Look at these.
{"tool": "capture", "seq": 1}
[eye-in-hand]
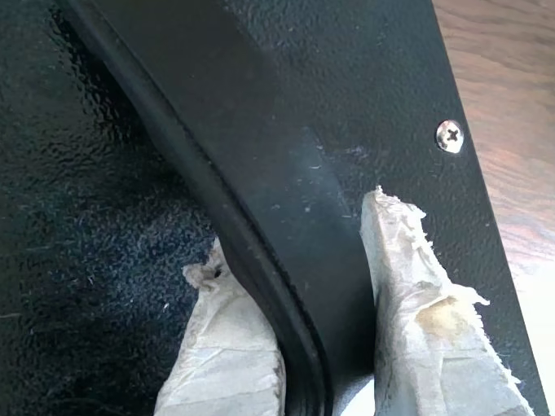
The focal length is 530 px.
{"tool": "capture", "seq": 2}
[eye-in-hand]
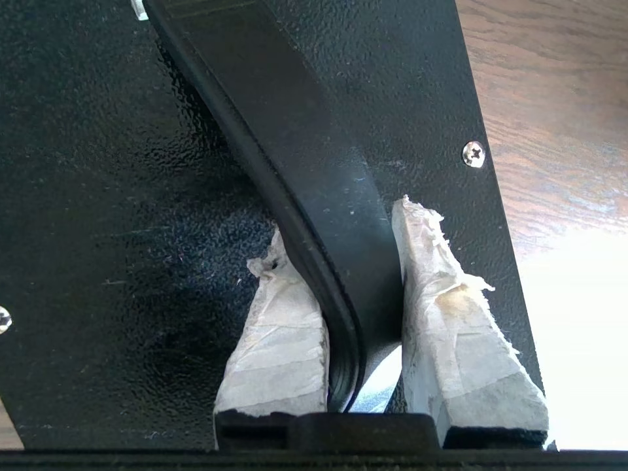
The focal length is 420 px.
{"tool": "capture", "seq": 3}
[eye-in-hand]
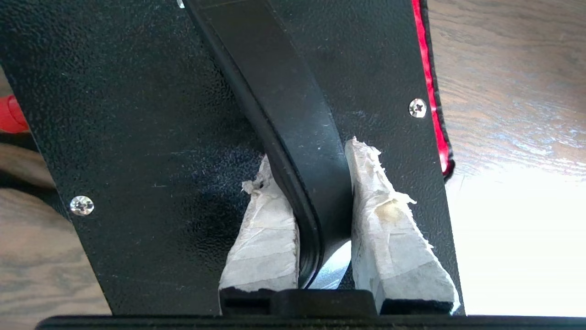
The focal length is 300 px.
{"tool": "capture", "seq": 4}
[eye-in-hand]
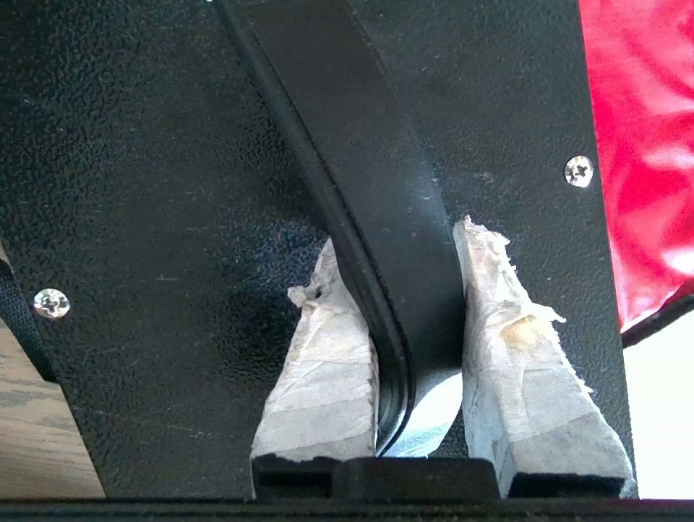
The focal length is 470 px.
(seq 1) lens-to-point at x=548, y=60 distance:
53.1 cm
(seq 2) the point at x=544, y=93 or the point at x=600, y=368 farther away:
the point at x=600, y=368
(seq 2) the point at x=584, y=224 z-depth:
52.6 cm
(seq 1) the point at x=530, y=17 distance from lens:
52.1 cm
